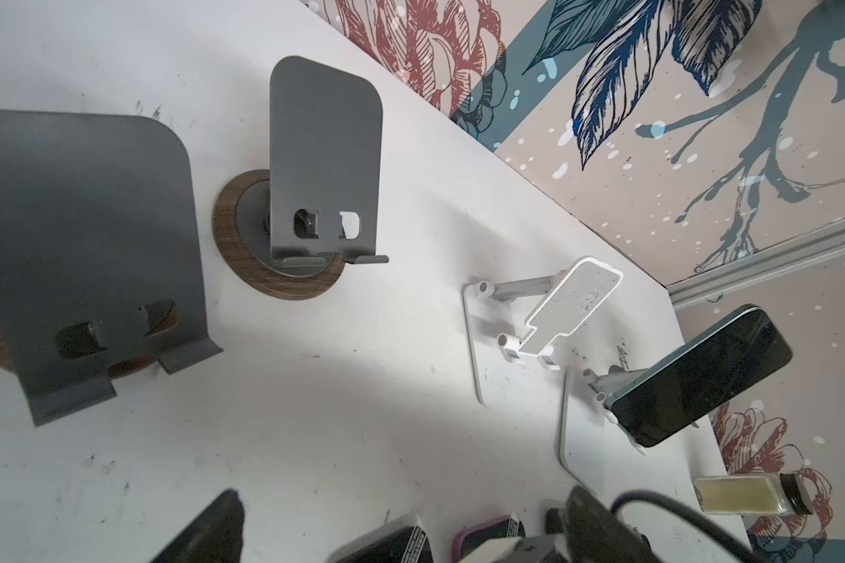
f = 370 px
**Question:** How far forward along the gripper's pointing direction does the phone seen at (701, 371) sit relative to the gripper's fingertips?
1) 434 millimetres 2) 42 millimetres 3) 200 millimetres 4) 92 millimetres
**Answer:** 3) 200 millimetres

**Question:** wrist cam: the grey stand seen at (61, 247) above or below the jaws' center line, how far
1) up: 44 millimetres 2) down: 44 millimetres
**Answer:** 1) up: 44 millimetres

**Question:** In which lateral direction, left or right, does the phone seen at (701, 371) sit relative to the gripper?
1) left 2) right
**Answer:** 2) right

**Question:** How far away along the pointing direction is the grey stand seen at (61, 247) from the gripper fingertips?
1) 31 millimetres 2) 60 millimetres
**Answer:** 2) 60 millimetres

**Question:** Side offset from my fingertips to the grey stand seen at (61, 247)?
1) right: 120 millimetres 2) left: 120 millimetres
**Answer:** 2) left: 120 millimetres

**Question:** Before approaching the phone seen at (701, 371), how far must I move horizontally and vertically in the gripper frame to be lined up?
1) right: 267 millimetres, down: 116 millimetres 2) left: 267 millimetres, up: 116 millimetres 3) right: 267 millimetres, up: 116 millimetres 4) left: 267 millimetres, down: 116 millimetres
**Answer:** 1) right: 267 millimetres, down: 116 millimetres

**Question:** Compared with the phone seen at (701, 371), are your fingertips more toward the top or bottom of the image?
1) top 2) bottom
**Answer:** 2) bottom

